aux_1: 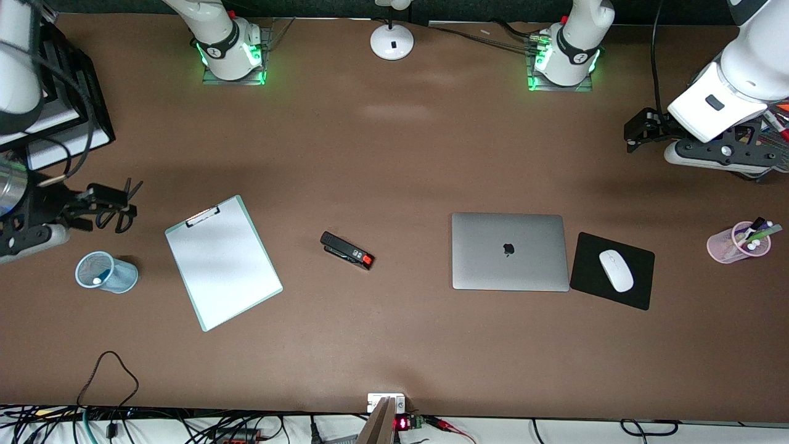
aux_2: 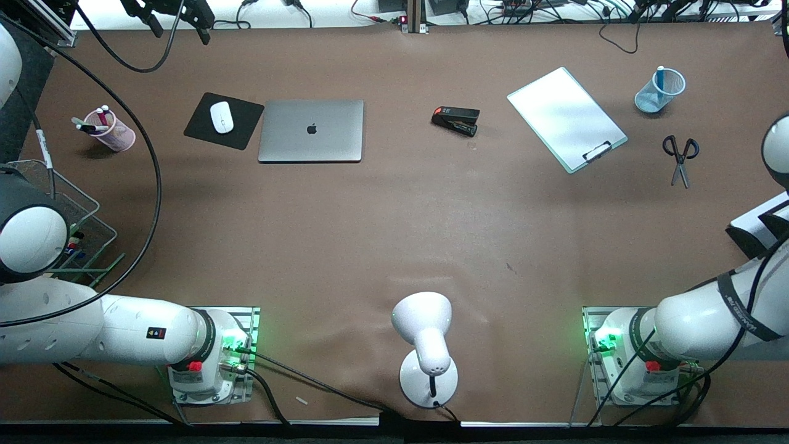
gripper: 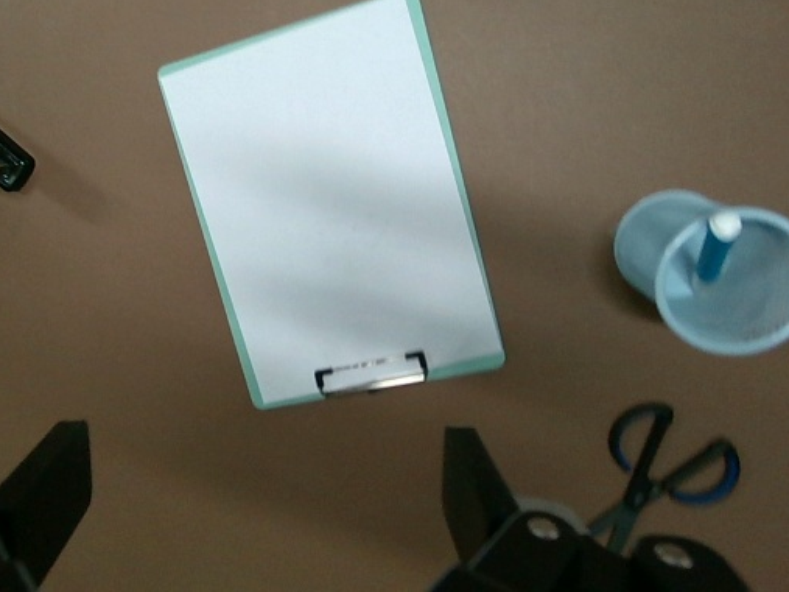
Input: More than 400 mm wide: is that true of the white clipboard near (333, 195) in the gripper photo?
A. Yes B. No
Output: B
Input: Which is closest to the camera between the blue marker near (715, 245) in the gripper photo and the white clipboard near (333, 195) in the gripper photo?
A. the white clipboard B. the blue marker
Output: B
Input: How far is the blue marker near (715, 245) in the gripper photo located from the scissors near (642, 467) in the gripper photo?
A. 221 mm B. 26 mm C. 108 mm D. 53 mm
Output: A
